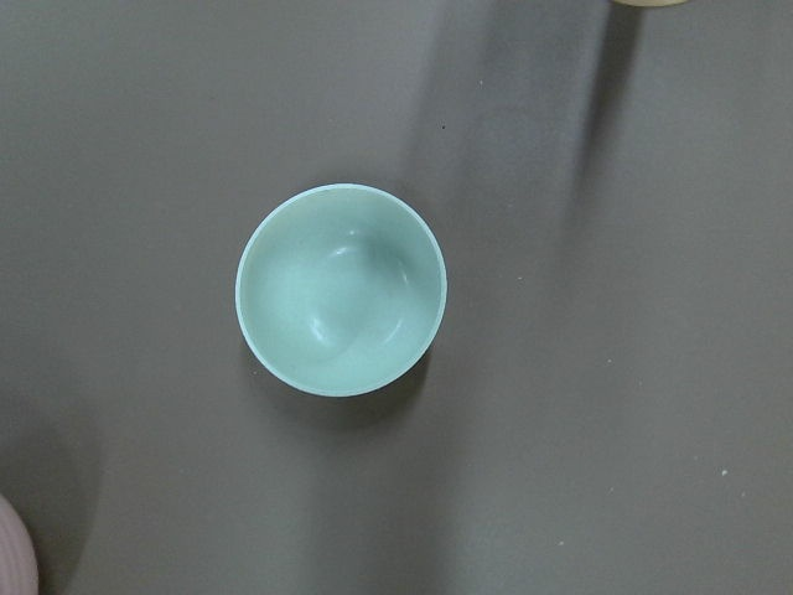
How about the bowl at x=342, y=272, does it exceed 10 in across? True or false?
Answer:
false
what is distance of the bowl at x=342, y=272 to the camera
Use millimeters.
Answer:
It's about 414 mm away.
